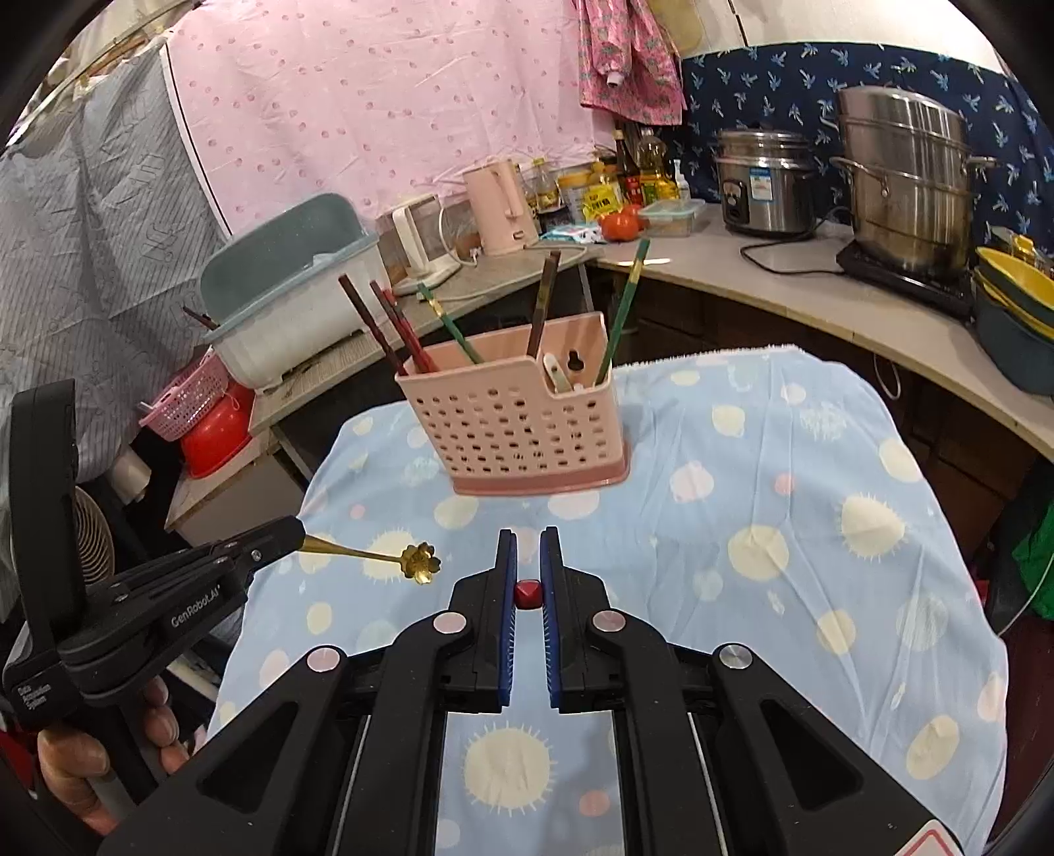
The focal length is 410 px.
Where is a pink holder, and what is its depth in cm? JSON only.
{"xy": [502, 435], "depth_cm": 36.1}
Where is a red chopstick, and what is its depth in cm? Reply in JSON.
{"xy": [346, 284], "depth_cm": 30.5}
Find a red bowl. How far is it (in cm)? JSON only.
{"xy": [217, 438], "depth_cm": 70.9}
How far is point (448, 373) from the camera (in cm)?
32.7
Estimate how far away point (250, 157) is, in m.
0.614
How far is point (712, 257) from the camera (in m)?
0.704
